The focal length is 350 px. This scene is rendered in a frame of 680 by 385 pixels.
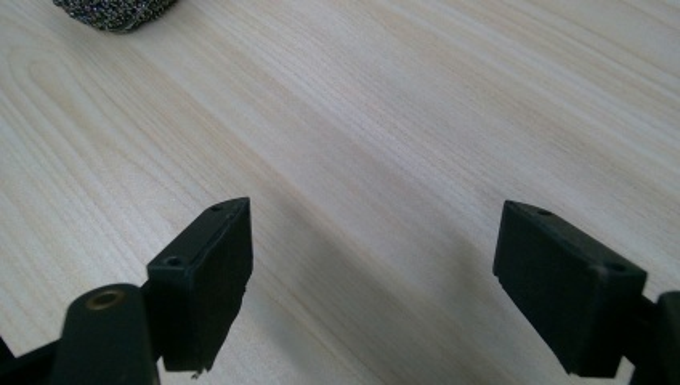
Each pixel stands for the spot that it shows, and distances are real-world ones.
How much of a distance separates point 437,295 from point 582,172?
0.07 meters

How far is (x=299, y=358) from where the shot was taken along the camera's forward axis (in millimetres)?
112

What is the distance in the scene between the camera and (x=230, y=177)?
0.426 feet

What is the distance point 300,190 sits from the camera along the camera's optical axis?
4.96 inches

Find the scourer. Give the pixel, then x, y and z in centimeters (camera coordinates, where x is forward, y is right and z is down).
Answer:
[116, 15], at (14.1, -9.1, -7.3)

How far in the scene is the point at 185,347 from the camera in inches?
2.60

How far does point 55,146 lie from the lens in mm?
139

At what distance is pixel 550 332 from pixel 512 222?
0.03 metres

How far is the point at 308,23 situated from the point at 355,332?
122 mm

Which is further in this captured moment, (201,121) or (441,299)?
(201,121)

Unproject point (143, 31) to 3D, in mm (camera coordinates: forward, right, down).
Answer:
(151, -85, -71)

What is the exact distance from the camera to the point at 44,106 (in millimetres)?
145

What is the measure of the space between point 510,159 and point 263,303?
0.10m

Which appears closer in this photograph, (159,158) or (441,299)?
(441,299)

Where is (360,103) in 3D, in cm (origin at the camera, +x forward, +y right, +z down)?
(13.3, 0.8, -3.4)

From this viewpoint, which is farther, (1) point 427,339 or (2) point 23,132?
(2) point 23,132

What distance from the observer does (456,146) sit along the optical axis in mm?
125

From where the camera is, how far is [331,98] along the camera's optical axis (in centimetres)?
13.4
